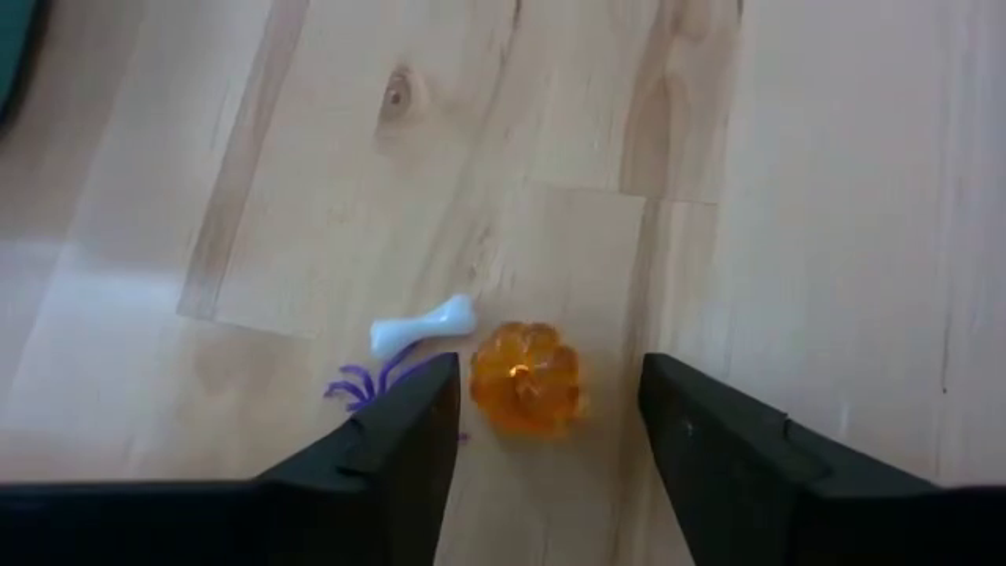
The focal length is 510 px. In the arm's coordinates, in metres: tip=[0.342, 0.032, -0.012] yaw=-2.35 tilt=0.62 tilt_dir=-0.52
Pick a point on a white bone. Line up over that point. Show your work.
White bone: at (448, 321)
Where the gripper would land: (554, 376)
Gap right in the picture ≈ -0.023 m
Gap up in the picture ≈ 0.012 m
Picture right, in the arm's axes = (cos(yaw), sin(yaw)) = (cos(-2.35), sin(-2.35)) = (-0.703, -0.711)
Picture up, in the arm's axes = (-sin(yaw), cos(yaw)) = (0.711, -0.703)
Move = gap right × picture right + gap up × picture up = -0.023 × (-0.703, -0.711) + 0.012 × (0.711, -0.703) = (0.025, 0.008) m
Target = tip + move = (0.342, 0.032) + (0.025, 0.008) = (0.367, 0.040) m
Distance to move = √(0.025² + 0.008²) = 0.026 m
Lined up already (within 0.02 m)? 0.026 ≥ 0.02, so no
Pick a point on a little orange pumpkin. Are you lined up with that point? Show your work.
Little orange pumpkin: at (525, 367)
Where the gripper would land: (554, 376)
Gap right in the picture ≈ -0.004 m
Gap up in the picture ≈ 0.001 m
Picture right, in the arm's axes = (cos(yaw), sin(yaw)) = (cos(-2.35), sin(-2.35)) = (-0.703, -0.711)
Picture up, in the arm's axes = (-sin(yaw), cos(yaw)) = (0.711, -0.703)
Move = gap right × picture right + gap up × picture up = -0.004 × (-0.703, -0.711) + 0.001 × (0.711, -0.703) = (0.004, 0.002) m
Target = tip + move = (0.342, 0.032) + (0.004, 0.002) = (0.346, 0.034) m
Distance to move = √(0.004² + 0.002²) = 0.004 m
Lined up (within 0.02 m)? 0.004 < 0.02, so yes
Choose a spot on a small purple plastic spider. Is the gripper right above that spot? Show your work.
Small purple plastic spider: at (343, 385)
Where the gripper would land: (554, 376)
Gap right in the picture ≈ -0.049 m
Gap up in the picture ≈ -0.002 m
Picture right, in the arm's axes = (cos(yaw), sin(yaw)) = (cos(-2.35), sin(-2.35)) = (-0.703, -0.711)
Picture up, in the arm's axes = (-sin(yaw), cos(yaw)) = (0.711, -0.703)
Move = gap right × picture right + gap up × picture up = -0.049 × (-0.703, -0.711) + (-0.002) × (0.711, -0.703) = (0.033, 0.036) m
Target = tip + move = (0.342, 0.032) + (0.033, 0.036) = (0.375, 0.068) m
Distance to move = √(0.033² + 0.036²) = 0.049 m
Lined up (within 0.02 m)? 0.049 ≥ 0.02, so no
